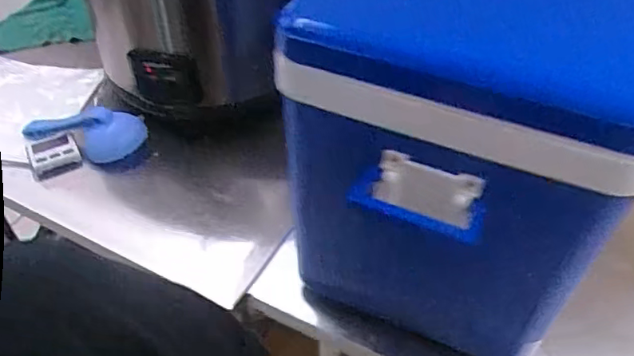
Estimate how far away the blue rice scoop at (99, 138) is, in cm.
95.5
